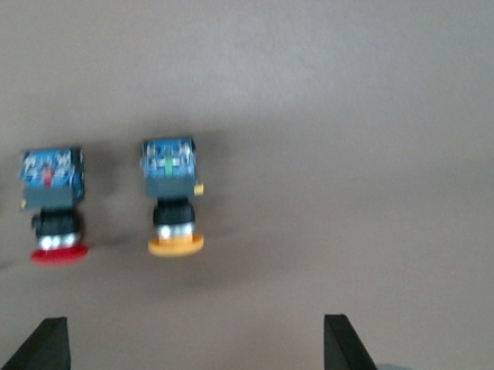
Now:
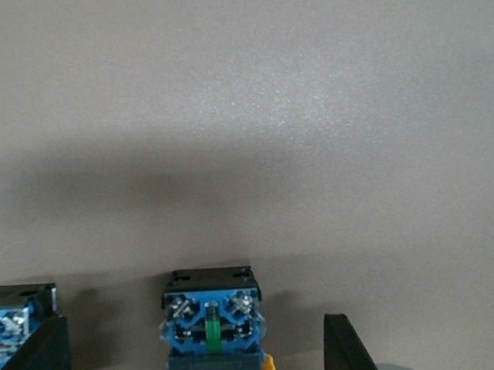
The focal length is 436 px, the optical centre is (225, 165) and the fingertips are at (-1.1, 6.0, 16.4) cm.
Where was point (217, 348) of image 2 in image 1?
[170, 173]
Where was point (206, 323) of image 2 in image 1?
[164, 162]
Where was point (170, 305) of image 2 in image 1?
[145, 149]
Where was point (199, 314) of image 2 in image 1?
[160, 154]
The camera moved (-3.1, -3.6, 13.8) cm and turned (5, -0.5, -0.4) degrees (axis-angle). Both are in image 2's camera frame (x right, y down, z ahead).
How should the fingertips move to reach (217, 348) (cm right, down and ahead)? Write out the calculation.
Same point in image 1: (170, 173)
Lens distortion: small
Without the rotation = (170, 173) rotated by (-5, 0.5, 0.4) degrees = (173, 211)
Parallax in y = 211 - 348 = -137 px
Pixels from centre = 211 - 165 = 46 px
Depth = (focal length · move down - pixels from centre · move ahead) / parallax = (436 · (-3.6) - 46 · 13.8) / (-137) = (-1569.6 - 634.8) / (-137) = -2204.4 / (-137) = 16.1 cm
Right of the camera = (x - centre x) · depth / focal length = (217 - 225) · 16.1 / 436 = -0.3 cm
Down from the camera = (y - centre y) · depth / focal length = (348 - 165) · 16.1 / 436 = 6.8 cm
Offset = (right, down, depth) - fingertips = (-0.3, 6.8, 16.1) - (-1.1, 6.0, 16.4) = (0.8, 0.8, -0.3) cm
Is that point where the fingertips would close? yes
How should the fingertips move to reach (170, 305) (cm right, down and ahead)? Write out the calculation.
Same point in image 1: (145, 149)
Lens distortion: small
Without the rotation = (145, 149) rotated by (-5, 0.5, 0.4) degrees = (149, 187)
Parallax in y = 187 - 305 = -118 px
Pixels from centre = 187 - 165 = 22 px
Depth = (focal length · move down - pixels from centre · move ahead) / parallax = (436 · (-3.6) - 22 · 13.8) / (-118) = (-1569.6 - 303.6) / (-118) = -1873.2 / (-118) = 15.9 cm
Right of the camera = (x - centre x) · depth / focal length = (170 - 225) · 15.9 / 436 = -2.0 cm
Down from the camera = (y - centre y) · depth / focal length = (305 - 165) · 15.9 / 436 = 5.1 cm
Offset = (right, down, depth) - fingertips = (-2.0, 5.1, 15.9) - (-1.1, 6.0, 16.4) = (-0.9, -0.9, -0.5) cm
Is that point where the fingertips would close? yes
